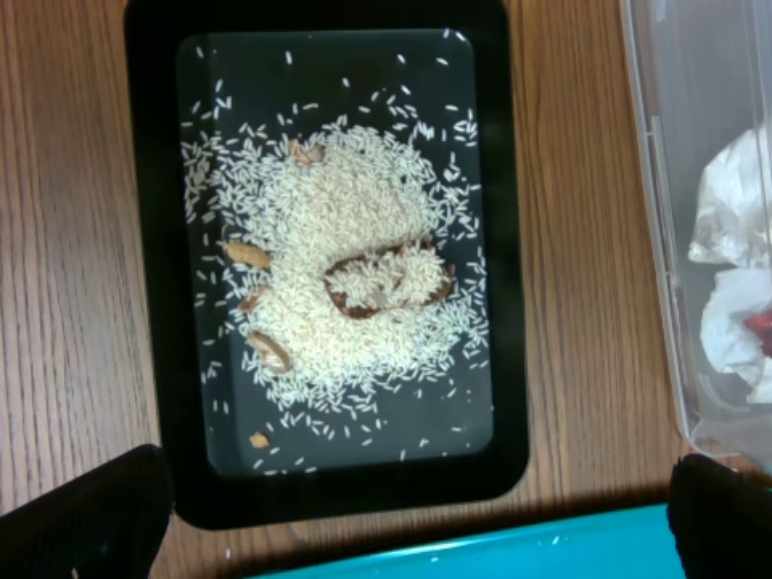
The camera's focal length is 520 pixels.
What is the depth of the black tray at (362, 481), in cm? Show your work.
Actual size ≈ 20.8 cm
Edge pixels: (147, 265), (516, 244)
Size in the image = sqrt((516 - 147)^2 + (265 - 244)^2) = 370 px
Distance from the camera = focal length * actual size / size in the image = 520 * 20.8 / 370 = 29.2 cm
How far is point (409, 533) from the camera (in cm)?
31.2
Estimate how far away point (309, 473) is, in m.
0.302
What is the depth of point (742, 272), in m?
0.290
